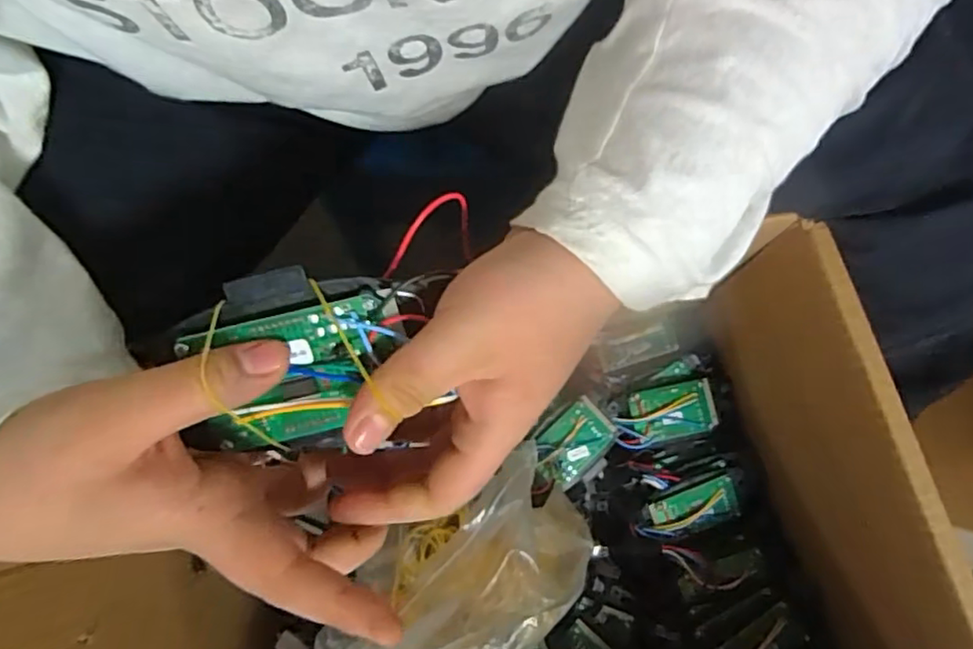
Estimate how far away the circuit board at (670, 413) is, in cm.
60.4
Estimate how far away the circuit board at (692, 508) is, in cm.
57.0
